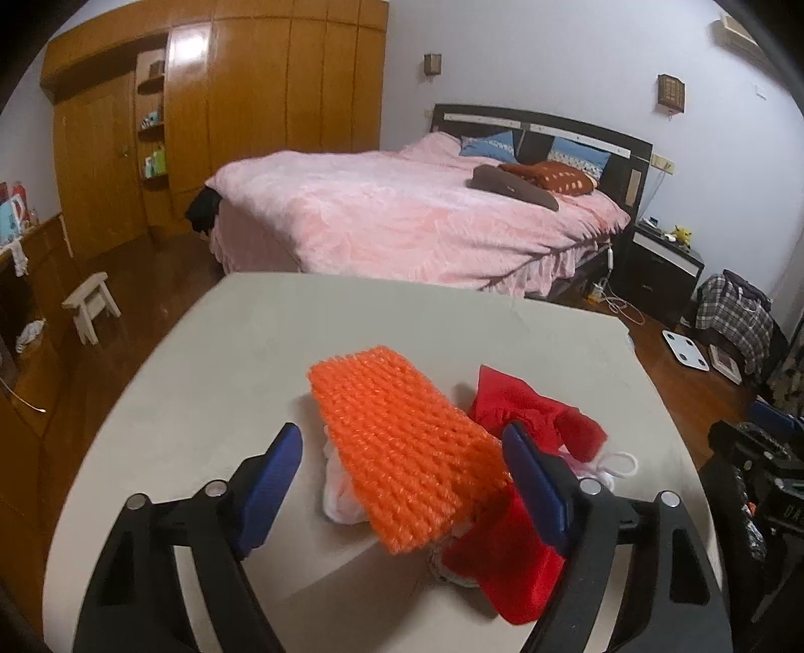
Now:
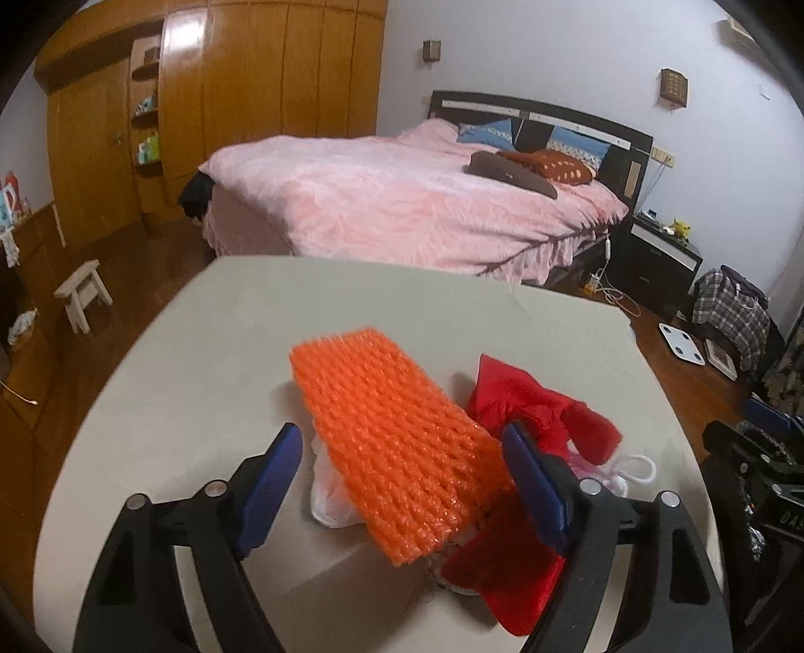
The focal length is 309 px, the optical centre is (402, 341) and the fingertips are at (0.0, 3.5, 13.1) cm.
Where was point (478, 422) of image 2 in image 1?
[477, 422]
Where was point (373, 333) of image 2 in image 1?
[384, 350]
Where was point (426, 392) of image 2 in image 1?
[430, 397]
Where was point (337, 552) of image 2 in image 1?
[346, 549]
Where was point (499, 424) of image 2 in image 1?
[497, 427]
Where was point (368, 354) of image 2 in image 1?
[378, 368]
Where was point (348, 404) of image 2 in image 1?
[357, 412]
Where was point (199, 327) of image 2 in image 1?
[212, 342]
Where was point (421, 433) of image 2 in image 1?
[422, 434]
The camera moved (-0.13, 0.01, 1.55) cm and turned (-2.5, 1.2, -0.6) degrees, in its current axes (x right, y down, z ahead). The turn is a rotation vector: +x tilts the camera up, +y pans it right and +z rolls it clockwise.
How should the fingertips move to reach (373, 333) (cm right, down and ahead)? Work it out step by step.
Same point in image 1: (384, 350)
Lens distortion: small
Without the rotation = (384, 350) rotated by (2.5, -1.2, 0.6) degrees = (377, 336)
Disparity in x = 377 - 373 = 4 px, too small to triangulate
Estimated depth ≈ 19.6 cm
Right of the camera = (x - centre x) · depth / focal length = (373 - 402) · 19.6 / 309 = -1.8 cm
Down from the camera = (y - centre y) · depth / focal length = (333 - 341) · 19.6 / 309 = -0.5 cm
From the fingertips = (right, down, depth) - fingertips = (-1.8, -0.5, 19.6) - (0.0, 3.5, 13.1) = (-1.8, -4.0, 6.5) cm
Is that point where the fingertips would close? no
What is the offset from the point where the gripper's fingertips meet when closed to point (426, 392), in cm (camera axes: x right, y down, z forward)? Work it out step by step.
Same point in image 1: (430, 397)
Lens distortion: small
Without the rotation = (430, 397) rotated by (2.5, -1.2, 0.6) degrees = (423, 383)
Disparity in y = 383 - 392 = -9 px, too small to triangulate
Estimated depth ≈ 15.3 cm
Right of the camera = (x - centre x) · depth / focal length = (426 - 402) · 15.3 / 309 = 1.2 cm
Down from the camera = (y - centre y) · depth / focal length = (392 - 341) · 15.3 / 309 = 2.5 cm
From the fingertips = (right, down, depth) - fingertips = (1.2, 2.5, 15.3) - (0.0, 3.5, 13.1) = (1.2, -1.0, 2.2) cm
Is that point where the fingertips would close? no
